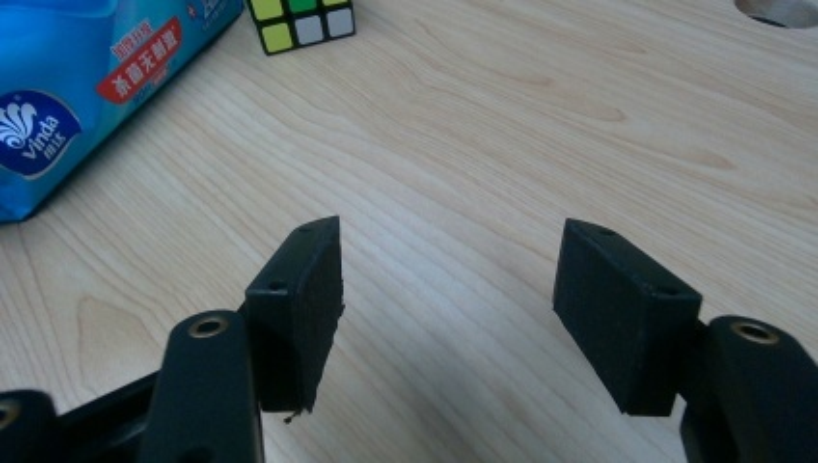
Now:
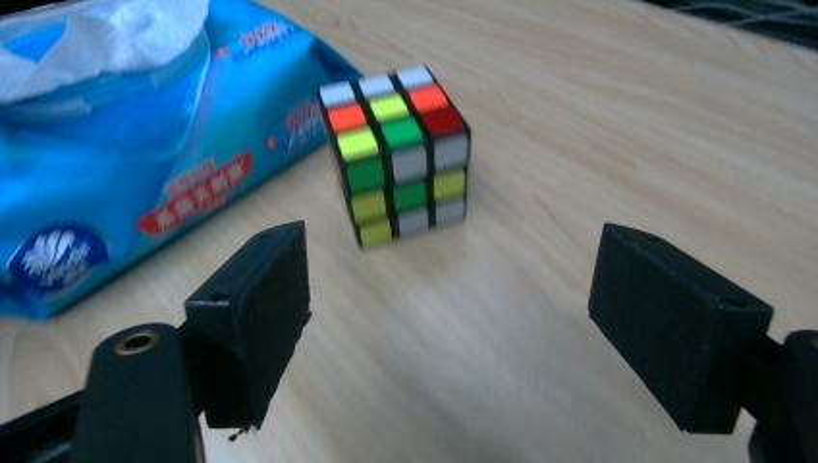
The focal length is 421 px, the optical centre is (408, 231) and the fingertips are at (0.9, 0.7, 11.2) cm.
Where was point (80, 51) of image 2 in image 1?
out of view
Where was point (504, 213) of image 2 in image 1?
[388, 29]
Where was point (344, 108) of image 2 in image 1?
out of view
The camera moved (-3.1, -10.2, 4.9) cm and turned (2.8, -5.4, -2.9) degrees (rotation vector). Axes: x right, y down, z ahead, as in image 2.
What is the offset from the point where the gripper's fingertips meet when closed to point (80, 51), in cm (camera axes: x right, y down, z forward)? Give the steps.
In image 1: out of view, so can't triangulate
Depth ≈ 19.0 cm
Right of the camera ≈ -15.0 cm
Down from the camera ≈ -8.2 cm
Offset = (right, down, depth) − fingertips = (-15.0, -8.2, 19.0) − (0.9, 0.7, 11.2) = (-15.9, -8.9, 7.8) cm
Would closing now pinch that exact spot? no
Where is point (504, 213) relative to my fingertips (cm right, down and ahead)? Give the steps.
In image 1: (388, 29)
Lens distortion: small
With the camera's turn undone = (388, 29) rotated by (-2.8, 5.4, 2.9) degrees = (437, 54)
Parallax in y = 54 − 213 = -159 px
Pixels from centre = 54 − 231 = -177 px
Depth = (focal length × move down − pixels from centre × move ahead) / parallax = (421 × (-10.2) − (-177) × 4.9) / (-159) = (-4294.2 − (-867.3)) / (-159) = -3426.9 / (-159) = 21.6 cm
Right of the camera = (x − centre x) × depth / focal length = (504 − 408) × 21.6 / 421 = 4.9 cm
Down from the camera = (y − centre y) × depth / focal length = (213 − 231) × 21.6 / 421 = -0.9 cm
Offset = (right, down, depth) − fingertips = (4.9, -0.9, 21.6) − (0.9, 0.7, 11.2) = (4.0, -1.6, 10.4) cm
Would closing now pinch that exact spot? no
